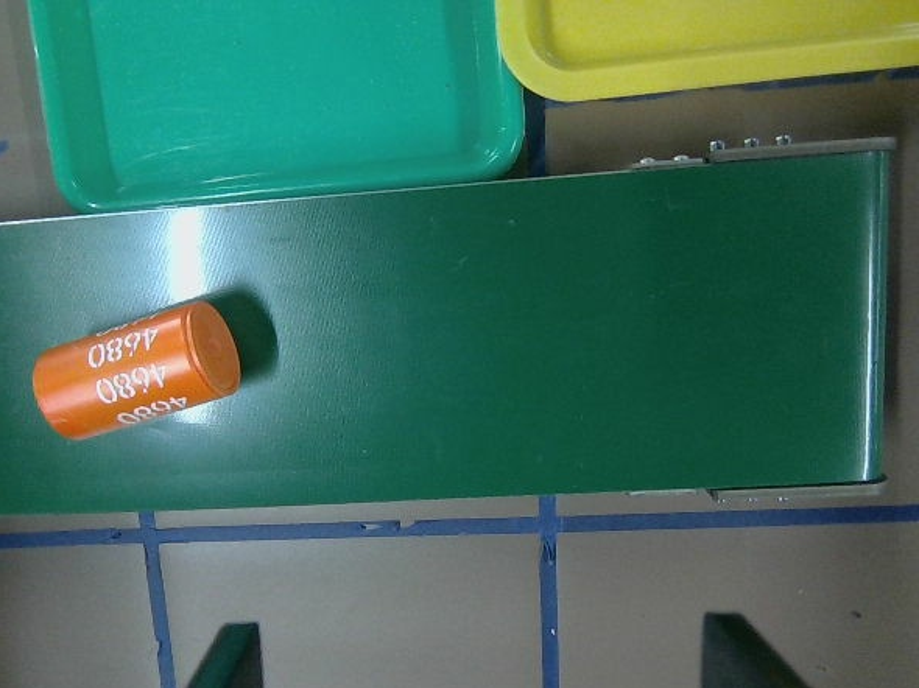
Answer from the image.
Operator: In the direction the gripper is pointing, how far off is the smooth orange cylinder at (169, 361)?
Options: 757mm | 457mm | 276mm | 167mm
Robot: 167mm
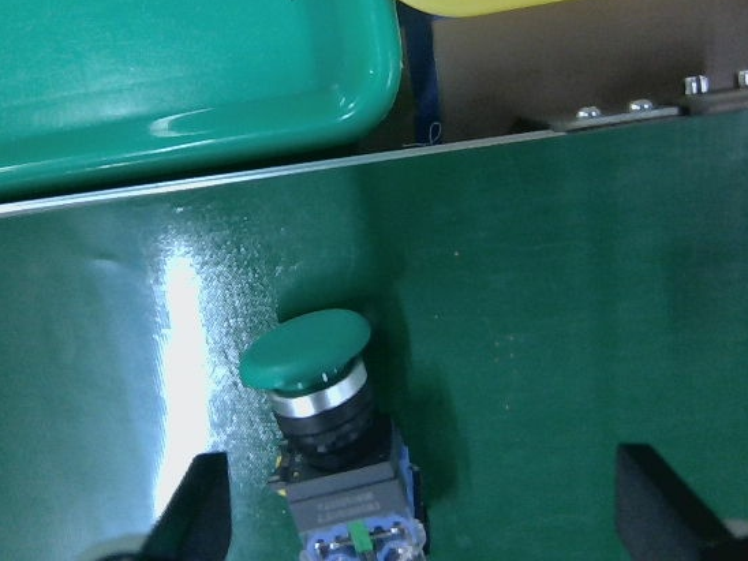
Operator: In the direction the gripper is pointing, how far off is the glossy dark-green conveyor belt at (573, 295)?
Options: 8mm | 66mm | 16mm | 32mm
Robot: 32mm
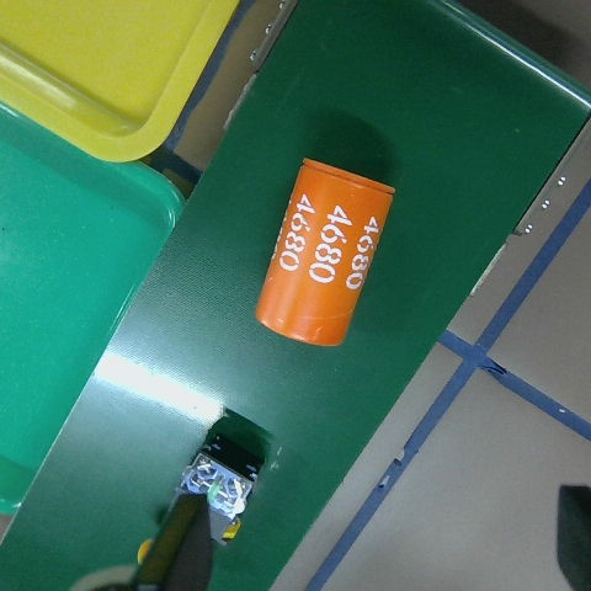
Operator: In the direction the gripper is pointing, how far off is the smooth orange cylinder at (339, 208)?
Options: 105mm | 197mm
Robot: 105mm
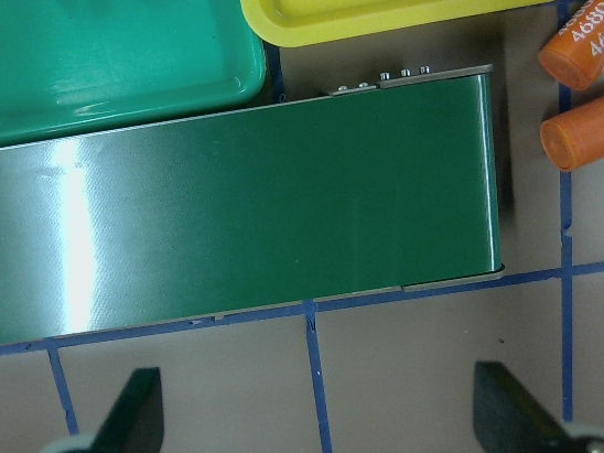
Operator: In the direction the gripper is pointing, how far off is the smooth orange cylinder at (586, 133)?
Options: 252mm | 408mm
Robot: 252mm
